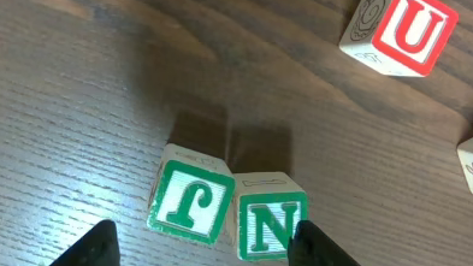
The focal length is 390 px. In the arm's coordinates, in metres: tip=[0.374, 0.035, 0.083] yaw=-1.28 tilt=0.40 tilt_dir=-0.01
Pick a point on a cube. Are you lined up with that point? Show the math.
Cube: pixel (191, 194)
Where the gripper would land: (179, 178)
Offset right in the image ≈ 0.004 m
Offset up in the image ≈ -0.007 m
Image right, in the arm's axes = (cos(yaw), sin(yaw)) = (cos(-1.28), sin(-1.28)) = (0.287, -0.958)
Image up, in the arm's axes = (-sin(yaw), cos(yaw)) = (0.958, 0.287)
Move = offset right × image right + offset up × image up = 0.004 × (0.287, -0.958) + (-0.007) × (0.958, 0.287) = (-0.006, -0.006) m
Goal = tip + move = (0.374, 0.035) + (-0.006, -0.006) = (0.368, 0.029) m
Length of the move = √((-0.006)² + (-0.006)²) = 0.008 m
Lined up (within 0.02 m)? 0.008 < 0.02, so yes
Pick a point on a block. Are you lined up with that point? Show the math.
Block: pixel (395, 39)
Where the gripper would land: (179, 178)
Offset right in the image ≈ 0.088 m
Offset up in the image ≈ 0.057 m
Image right, in the arm's axes = (cos(yaw), sin(yaw)) = (cos(-1.28), sin(-1.28)) = (0.287, -0.958)
Image up, in the arm's axes = (-sin(yaw), cos(yaw)) = (0.958, 0.287)
Move = offset right × image right + offset up × image up = 0.088 × (0.287, -0.958) + 0.057 × (0.958, 0.287) = (0.080, -0.068) m
Goal = tip + move = (0.374, 0.035) + (0.080, -0.068) = (0.454, -0.033) m
Length of the move = √(0.080² + (-0.068)²) = 0.105 m
Lined up (within 0.02 m)? 0.105 ≥ 0.02, so no
